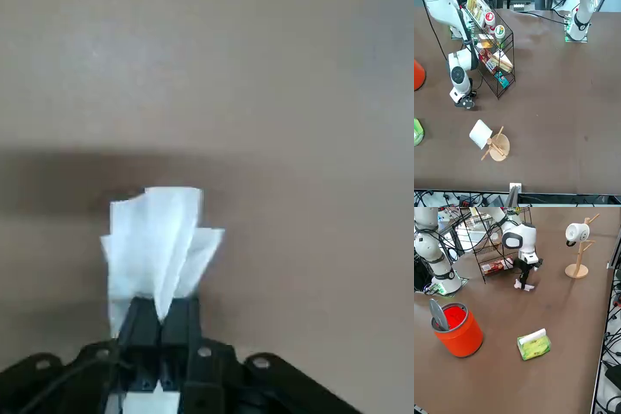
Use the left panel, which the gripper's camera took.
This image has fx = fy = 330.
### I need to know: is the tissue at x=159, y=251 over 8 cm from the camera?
yes

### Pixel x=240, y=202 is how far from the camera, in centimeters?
17.0

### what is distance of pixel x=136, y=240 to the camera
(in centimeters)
14.6

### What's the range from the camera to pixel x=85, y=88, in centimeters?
14.1

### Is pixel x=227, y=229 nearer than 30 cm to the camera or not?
yes

